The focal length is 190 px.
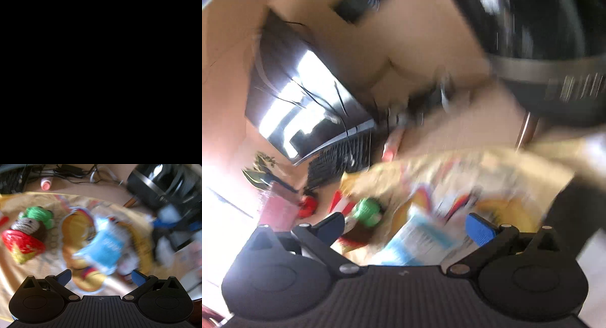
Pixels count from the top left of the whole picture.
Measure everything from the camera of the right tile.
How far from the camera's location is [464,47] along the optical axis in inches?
13.19

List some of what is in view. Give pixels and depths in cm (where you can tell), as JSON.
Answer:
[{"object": "green toy", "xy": [368, 208], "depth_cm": 35.2}, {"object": "keyboard", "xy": [344, 156], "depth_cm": 56.4}, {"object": "monitor", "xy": [303, 106], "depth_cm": 45.7}, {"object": "packet", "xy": [422, 242], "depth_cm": 22.7}, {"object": "black round appliance", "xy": [556, 63]}]

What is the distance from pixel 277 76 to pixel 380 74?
0.292m

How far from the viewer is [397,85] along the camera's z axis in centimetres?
48.6

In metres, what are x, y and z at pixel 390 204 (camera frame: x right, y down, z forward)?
(-0.026, 0.070, 0.367)

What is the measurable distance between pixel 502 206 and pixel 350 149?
1.466 ft

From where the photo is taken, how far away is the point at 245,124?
3.341 feet

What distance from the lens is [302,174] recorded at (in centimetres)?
97.3

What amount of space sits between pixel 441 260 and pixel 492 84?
1.229 ft

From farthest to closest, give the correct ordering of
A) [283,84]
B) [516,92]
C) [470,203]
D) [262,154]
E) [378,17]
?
[262,154]
[283,84]
[378,17]
[470,203]
[516,92]

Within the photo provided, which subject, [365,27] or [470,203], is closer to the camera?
[470,203]

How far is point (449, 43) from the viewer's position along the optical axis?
33.8 centimetres

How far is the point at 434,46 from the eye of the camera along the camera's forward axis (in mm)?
355

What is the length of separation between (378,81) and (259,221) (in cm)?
70.7

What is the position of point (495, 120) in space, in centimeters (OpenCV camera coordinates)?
(17.0, -9.0, 31.0)

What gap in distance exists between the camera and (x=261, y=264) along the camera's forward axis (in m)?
0.043

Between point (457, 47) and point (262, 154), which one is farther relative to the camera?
point (262, 154)

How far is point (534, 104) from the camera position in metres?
0.167
